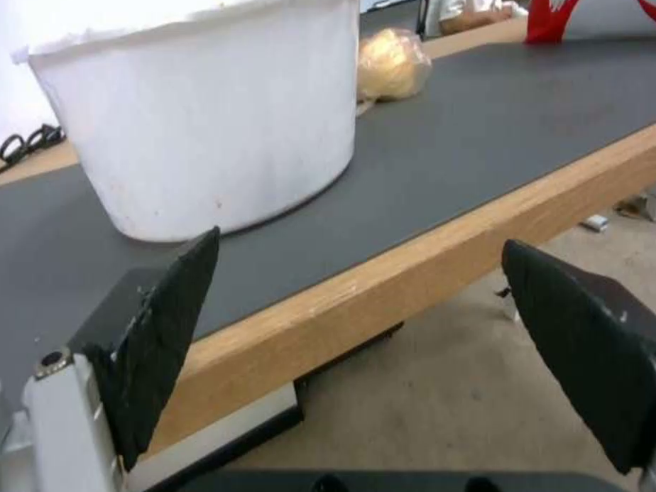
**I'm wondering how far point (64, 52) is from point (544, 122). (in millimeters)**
About 314 mm apart.

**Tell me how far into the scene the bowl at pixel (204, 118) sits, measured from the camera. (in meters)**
Roughly 0.172 m from the viewpoint.

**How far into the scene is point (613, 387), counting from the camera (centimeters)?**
Approximately 7.8 cm.

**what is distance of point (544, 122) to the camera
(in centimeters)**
The camera is 26.8 cm from point (544, 122).

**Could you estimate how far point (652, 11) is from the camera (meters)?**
About 0.409 m.

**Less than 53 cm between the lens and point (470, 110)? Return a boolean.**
True

